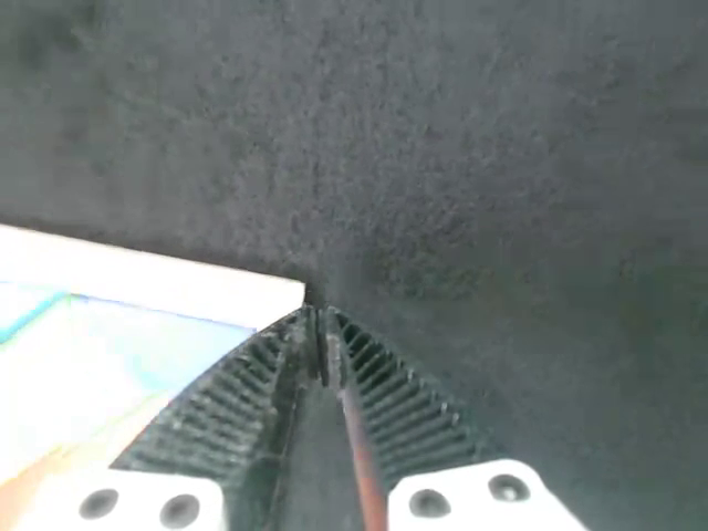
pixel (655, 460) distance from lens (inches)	5.7
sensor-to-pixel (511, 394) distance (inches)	5.5
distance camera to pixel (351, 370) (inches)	4.1
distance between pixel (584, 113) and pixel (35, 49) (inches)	5.2
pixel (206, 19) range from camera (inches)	4.6
